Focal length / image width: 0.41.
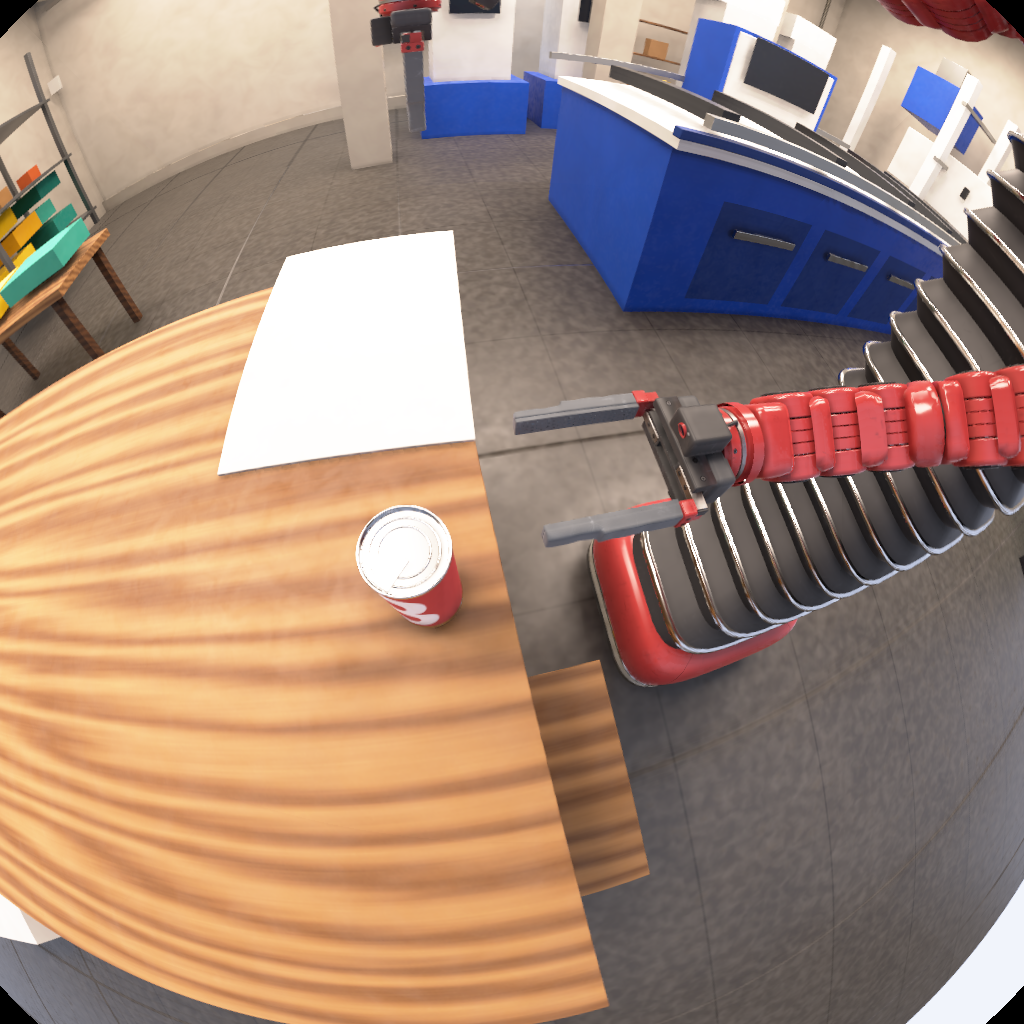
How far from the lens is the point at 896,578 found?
1.18 metres

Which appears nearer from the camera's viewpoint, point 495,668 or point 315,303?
point 495,668

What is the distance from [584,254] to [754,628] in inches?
73.27

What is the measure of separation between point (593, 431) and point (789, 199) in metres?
1.31

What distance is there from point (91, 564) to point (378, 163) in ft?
11.21

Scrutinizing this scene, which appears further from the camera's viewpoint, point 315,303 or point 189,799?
point 315,303

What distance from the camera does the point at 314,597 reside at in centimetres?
35.3

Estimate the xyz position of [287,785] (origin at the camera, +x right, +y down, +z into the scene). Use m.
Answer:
(-0.198, 0.242, 0.280)

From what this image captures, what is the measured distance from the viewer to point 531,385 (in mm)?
1410

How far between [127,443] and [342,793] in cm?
53.6

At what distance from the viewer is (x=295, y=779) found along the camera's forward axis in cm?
28.3

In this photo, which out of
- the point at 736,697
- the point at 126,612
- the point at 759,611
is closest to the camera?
the point at 126,612

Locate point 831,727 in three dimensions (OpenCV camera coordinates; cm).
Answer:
(103.5, 69.8, 95.8)

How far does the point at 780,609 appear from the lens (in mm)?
683

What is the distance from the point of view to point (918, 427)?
23.9cm

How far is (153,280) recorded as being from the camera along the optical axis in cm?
176.1

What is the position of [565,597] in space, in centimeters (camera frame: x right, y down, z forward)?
(14.5, 23.1, 111.6)

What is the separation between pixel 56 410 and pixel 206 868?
0.80 m

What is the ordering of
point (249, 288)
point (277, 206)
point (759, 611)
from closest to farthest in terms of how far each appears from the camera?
point (759, 611) < point (249, 288) < point (277, 206)

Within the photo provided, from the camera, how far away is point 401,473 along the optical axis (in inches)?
16.14

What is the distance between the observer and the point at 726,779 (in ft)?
2.98

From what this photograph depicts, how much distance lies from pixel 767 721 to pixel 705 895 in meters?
0.56
